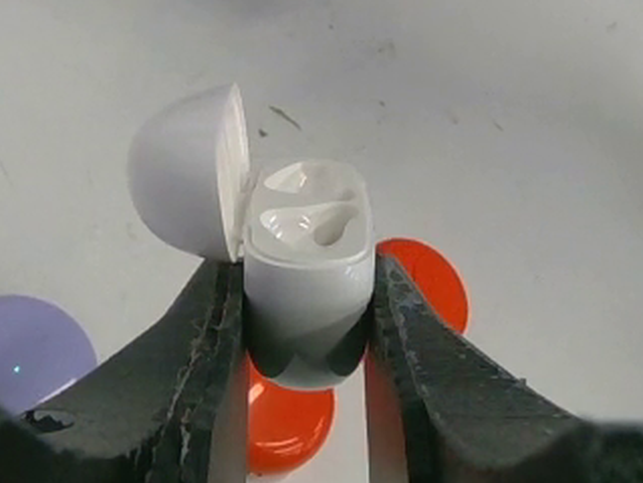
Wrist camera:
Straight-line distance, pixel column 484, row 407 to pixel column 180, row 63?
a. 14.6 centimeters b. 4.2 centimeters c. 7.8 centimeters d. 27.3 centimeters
d. 27.3 centimeters
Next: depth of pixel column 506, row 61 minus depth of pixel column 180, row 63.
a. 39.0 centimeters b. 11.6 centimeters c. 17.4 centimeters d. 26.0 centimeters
b. 11.6 centimeters
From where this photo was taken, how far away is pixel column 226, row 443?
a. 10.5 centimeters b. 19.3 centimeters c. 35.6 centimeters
a. 10.5 centimeters
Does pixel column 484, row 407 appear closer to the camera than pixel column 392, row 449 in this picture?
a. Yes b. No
a. Yes
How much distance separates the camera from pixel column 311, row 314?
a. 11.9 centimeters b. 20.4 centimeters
a. 11.9 centimeters
